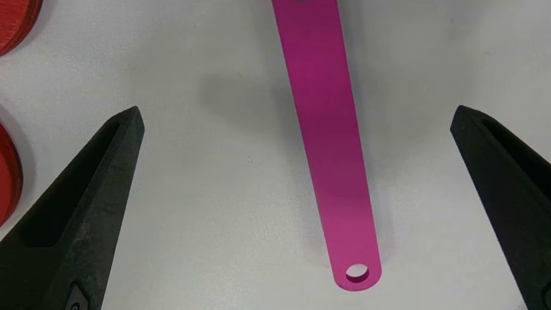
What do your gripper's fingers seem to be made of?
Black plastic or rubber
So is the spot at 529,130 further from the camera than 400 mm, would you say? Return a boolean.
False
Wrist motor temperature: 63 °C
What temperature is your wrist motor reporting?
My wrist motor is reporting 63 °C.
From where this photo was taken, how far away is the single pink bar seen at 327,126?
Approx. 141 mm
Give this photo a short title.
Pink strip between gripper fingers
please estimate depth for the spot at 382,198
Approx. 164 mm
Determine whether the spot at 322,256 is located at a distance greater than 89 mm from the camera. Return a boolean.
True
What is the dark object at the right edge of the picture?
It is one of your gripper's black fingers.
